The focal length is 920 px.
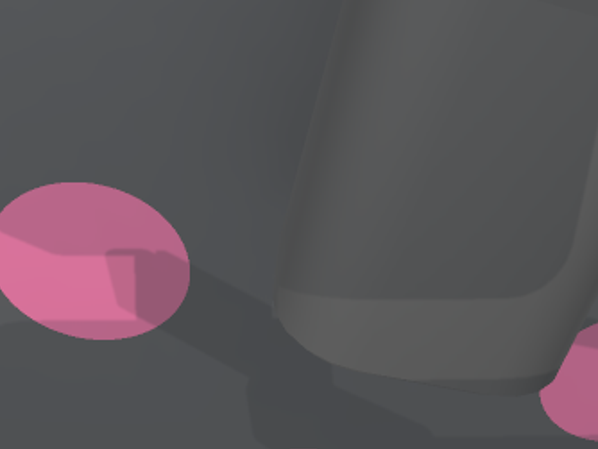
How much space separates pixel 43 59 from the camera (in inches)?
3.97

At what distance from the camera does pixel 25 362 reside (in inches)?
4.96

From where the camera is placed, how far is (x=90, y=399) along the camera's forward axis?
12.9cm

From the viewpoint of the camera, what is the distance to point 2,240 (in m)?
0.115

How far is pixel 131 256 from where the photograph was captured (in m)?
0.115

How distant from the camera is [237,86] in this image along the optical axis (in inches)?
4.00

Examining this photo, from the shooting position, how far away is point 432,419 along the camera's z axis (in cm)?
12.9
